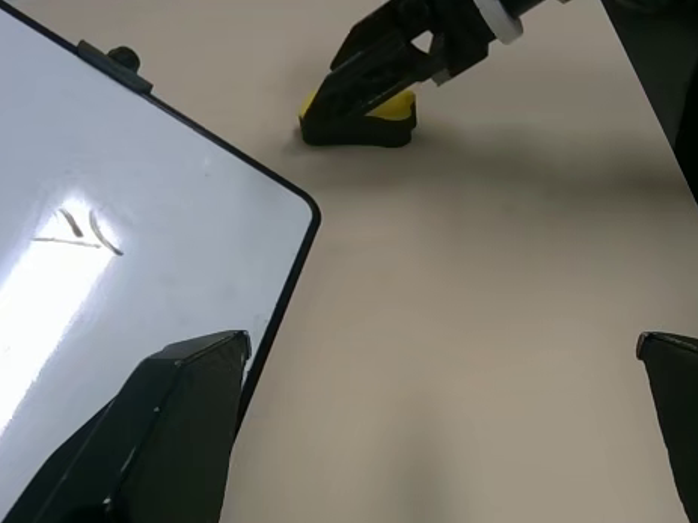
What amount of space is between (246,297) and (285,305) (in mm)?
19

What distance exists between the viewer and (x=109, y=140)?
0.791 ft

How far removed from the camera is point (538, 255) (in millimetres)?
280

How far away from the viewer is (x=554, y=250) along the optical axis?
0.921 feet

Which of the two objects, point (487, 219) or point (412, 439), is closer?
point (412, 439)

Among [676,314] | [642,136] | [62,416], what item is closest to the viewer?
[62,416]

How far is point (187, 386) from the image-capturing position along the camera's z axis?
0.076 meters

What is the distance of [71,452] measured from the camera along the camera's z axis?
0.211ft

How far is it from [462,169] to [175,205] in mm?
165

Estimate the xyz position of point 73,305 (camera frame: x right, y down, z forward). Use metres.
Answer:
(-0.087, 0.014, 0.194)

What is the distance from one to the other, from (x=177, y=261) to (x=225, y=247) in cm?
2.3

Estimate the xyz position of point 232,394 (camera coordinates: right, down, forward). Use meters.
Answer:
(-0.019, 0.022, 0.097)

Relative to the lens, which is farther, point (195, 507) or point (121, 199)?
point (121, 199)

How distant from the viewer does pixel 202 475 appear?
7.9cm

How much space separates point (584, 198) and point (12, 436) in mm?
272

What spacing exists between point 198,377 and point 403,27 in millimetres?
253

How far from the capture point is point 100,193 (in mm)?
225

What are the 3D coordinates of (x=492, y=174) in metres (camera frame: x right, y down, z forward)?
(0.080, -0.049, 0.331)

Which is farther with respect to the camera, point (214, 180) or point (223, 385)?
point (214, 180)

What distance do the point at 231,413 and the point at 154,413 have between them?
28 mm

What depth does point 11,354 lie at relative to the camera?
6.95 inches

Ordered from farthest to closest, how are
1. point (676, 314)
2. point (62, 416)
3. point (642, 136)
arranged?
point (642, 136) → point (676, 314) → point (62, 416)

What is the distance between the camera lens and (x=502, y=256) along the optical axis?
282 mm
